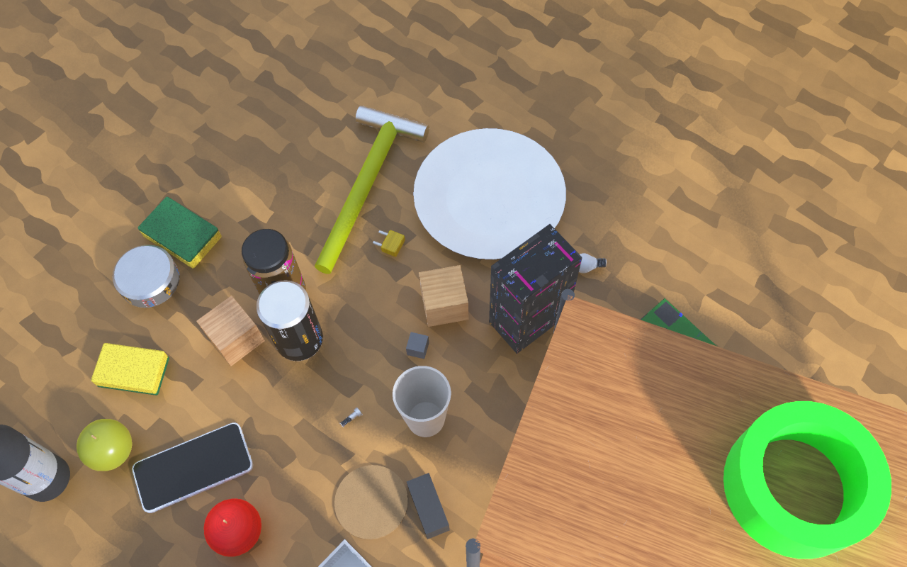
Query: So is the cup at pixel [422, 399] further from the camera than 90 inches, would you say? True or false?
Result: false
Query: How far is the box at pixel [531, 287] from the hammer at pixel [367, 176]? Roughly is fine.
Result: The Euclidean distance from the box at pixel [531, 287] to the hammer at pixel [367, 176] measures 14 inches.
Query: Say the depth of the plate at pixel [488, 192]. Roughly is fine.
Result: The range from the camera to the plate at pixel [488, 192] is 52 inches.
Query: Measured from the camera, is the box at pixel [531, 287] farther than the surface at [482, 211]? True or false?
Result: false
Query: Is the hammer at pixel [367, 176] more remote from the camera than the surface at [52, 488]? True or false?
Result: true
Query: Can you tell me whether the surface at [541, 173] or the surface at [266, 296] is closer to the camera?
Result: In the depth comparison of the surface at [541, 173] and the surface at [266, 296], the closer one is the surface at [266, 296].
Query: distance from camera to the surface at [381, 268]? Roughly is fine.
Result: The depth of the surface at [381, 268] is 50 inches.
